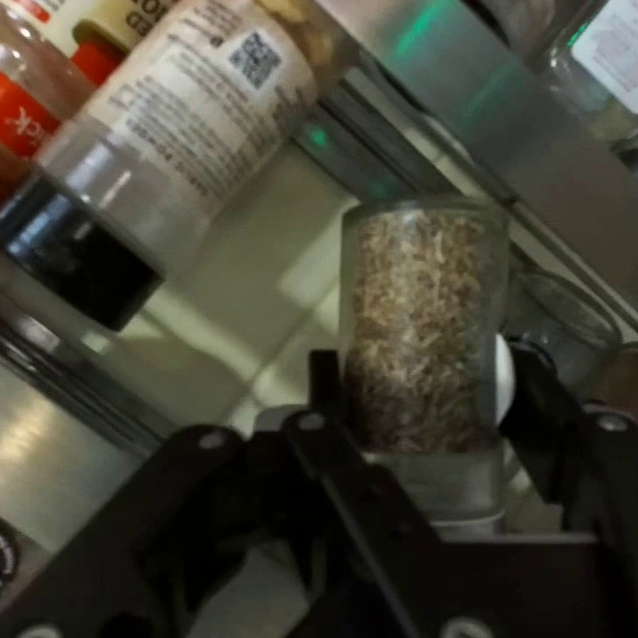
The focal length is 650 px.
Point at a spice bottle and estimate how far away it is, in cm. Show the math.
Pixel: (179, 129)
Endpoints: (107, 84), (237, 190)
Apparent size = √((237 − 107)² + (190 − 84)²) = 168 px
True size ≈ 3.9 cm
Distance from the camera = focal length × true size ÷ apparent size = 650 × 3.9 ÷ 168 = 15.1 cm
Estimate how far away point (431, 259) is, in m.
0.146
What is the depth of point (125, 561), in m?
0.088
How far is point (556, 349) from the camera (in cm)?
20.5
